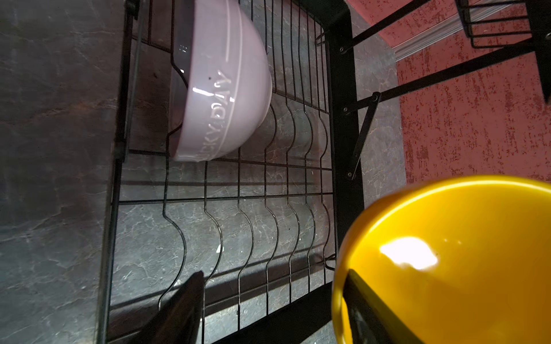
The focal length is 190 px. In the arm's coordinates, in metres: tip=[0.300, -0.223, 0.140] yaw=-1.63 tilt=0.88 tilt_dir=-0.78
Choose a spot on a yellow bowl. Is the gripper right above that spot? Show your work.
Yellow bowl: at (446, 246)
Going straight down, the gripper lands at: (190, 242)
Error right in the image ~ 0.079 m
Error up in the image ~ 0.014 m (measured parallel to the ground, though from here the point appears below the landing spot)
Image right, in the arm's axes = (cos(yaw), sin(yaw)) = (cos(-1.63), sin(-1.63)) = (-0.059, -0.998)
Image up, in the arm's axes = (-sin(yaw), cos(yaw)) = (0.998, -0.059)
Move = error right * image right + error up * image up = 0.079 * (-0.059, -0.998) + 0.014 * (0.998, -0.059) = (0.009, -0.080) m
New position = tip + move = (0.300, -0.223) + (0.009, -0.080) = (0.309, -0.303) m
Distance to move = sqrt(0.009**2 + (-0.080)**2) = 0.081 m
Lined up (within 0.02 m)? 0.081 >= 0.02, so no
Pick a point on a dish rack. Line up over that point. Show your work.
Dish rack: at (253, 214)
Going straight down, the gripper lands at: (190, 242)
Error right in the image ~ 0.074 m
Error up in the image ~ 0.023 m
Image right, in the arm's axes = (cos(yaw), sin(yaw)) = (cos(-1.63), sin(-1.63)) = (-0.059, -0.998)
Image up, in the arm's axes = (-sin(yaw), cos(yaw)) = (0.998, -0.059)
Move = error right * image right + error up * image up = 0.074 * (-0.059, -0.998) + 0.023 * (0.998, -0.059) = (0.019, -0.075) m
New position = tip + move = (0.300, -0.223) + (0.019, -0.075) = (0.319, -0.298) m
Distance to move = sqrt(0.019**2 + (-0.075)**2) = 0.077 m
Already lined up (within 0.02 m)? 0.077 >= 0.02, so no
